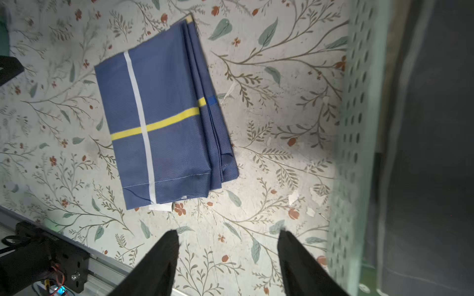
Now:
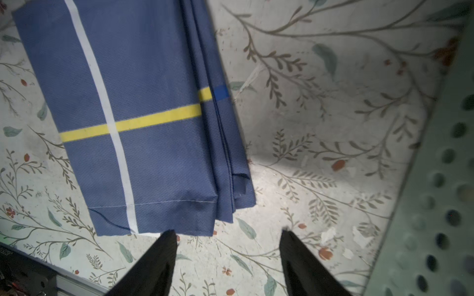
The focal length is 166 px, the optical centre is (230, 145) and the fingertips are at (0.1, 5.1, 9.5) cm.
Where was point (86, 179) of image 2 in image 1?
[123, 166]
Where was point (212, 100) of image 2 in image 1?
[206, 105]
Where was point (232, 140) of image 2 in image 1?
[220, 130]
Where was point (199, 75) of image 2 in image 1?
[197, 91]
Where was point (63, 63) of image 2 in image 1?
[119, 91]
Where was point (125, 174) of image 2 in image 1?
[150, 160]
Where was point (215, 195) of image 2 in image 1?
[209, 168]
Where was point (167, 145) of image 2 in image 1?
[178, 137]
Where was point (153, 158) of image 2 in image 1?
[169, 148]
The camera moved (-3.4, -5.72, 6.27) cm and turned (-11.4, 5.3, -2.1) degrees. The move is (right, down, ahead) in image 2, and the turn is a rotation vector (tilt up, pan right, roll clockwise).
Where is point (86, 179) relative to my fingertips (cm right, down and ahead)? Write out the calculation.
Same point in image 1: (123, 166)
Lens distortion: small
Without the rotation = (123, 166) rotated by (11.4, -5.3, 2.1) degrees = (100, 129)
Parallax in y = 129 − 179 = -50 px
Pixels from centre = 129 − 145 = -16 px
Depth = (focal length × move down − pixels from centre × move ahead) / parallax = (166 × (-5.72) − (-16) × 6.27) / (-50) = (-949.52 − (-100.32)) / (-50) = -849.2 / (-50) = 17.0 cm
Right of the camera ≈ -14.8 cm
Down from the camera ≈ 3.3 cm
From the fingertips = (right, down, depth) − fingertips = (-14.8, 3.3, 17.0) − (0.1, 5.1, 9.5) = (-14.9, -1.8, 7.5) cm
Between the fingers? no
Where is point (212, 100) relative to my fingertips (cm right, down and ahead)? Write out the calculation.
Same point in image 1: (206, 105)
Lens distortion: small, but non-square pixels can throw off triangulation
Depth ≈ 14.0 cm
Right of the camera ≈ -1.5 cm
Down from the camera ≈ -3.5 cm
From the fingertips = (right, down, depth) − fingertips = (-1.5, -3.5, 14.0) − (0.1, 5.1, 9.5) = (-1.6, -8.6, 4.5) cm
Between the fingers? no
